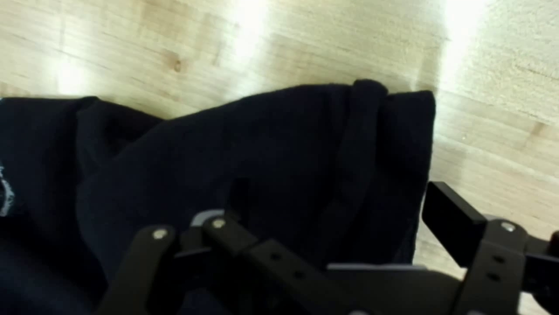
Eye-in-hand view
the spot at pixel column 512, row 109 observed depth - 15.7 cm
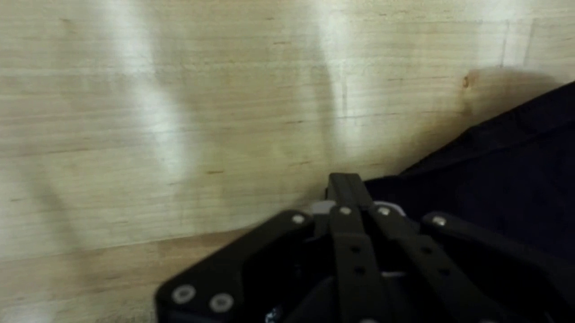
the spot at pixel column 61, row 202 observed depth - 16.3 cm
